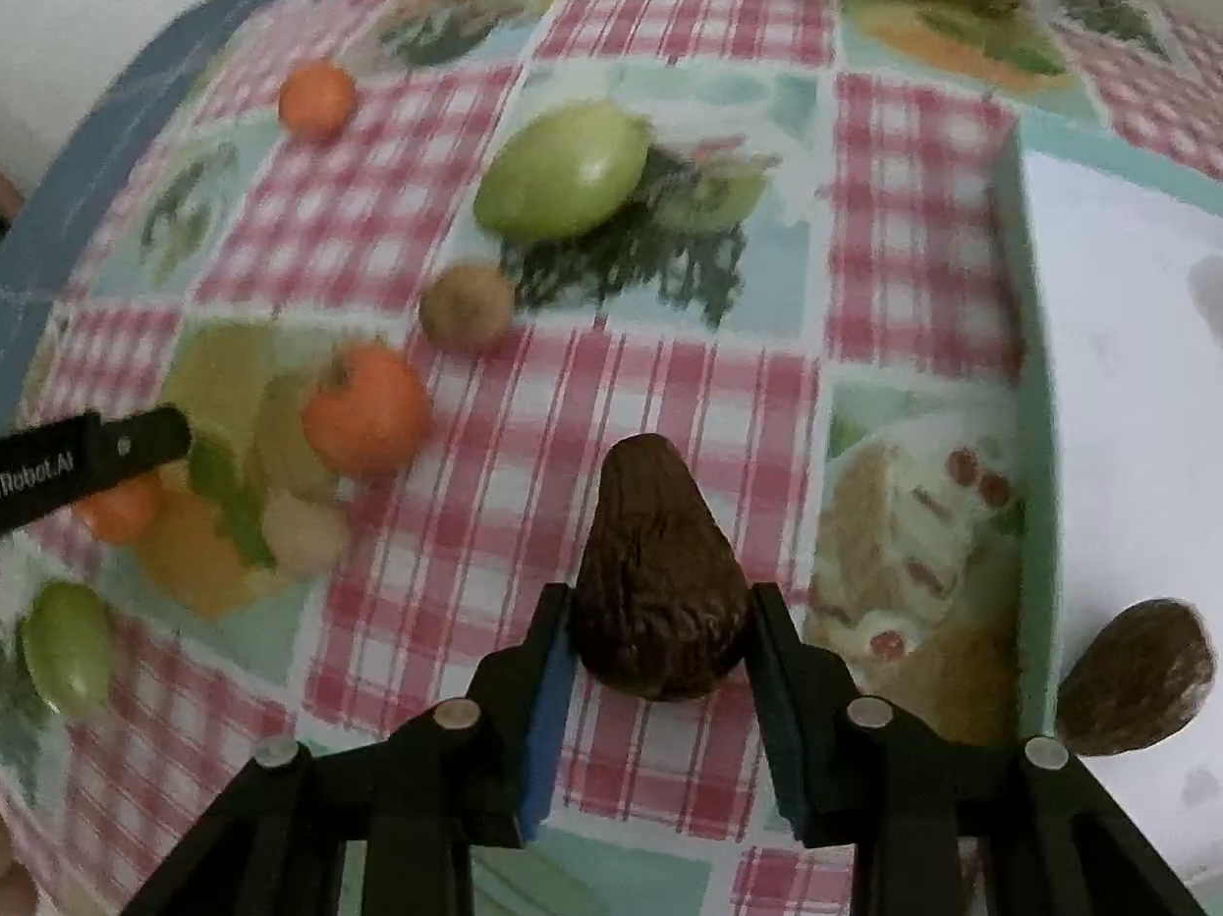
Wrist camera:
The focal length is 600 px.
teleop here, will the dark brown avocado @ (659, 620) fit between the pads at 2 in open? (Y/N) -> Y.
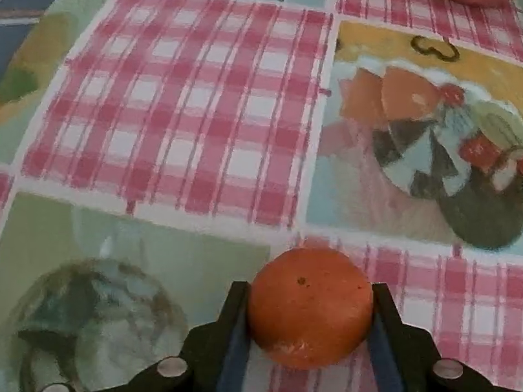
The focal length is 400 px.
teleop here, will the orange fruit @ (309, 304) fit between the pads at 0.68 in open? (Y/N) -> N.
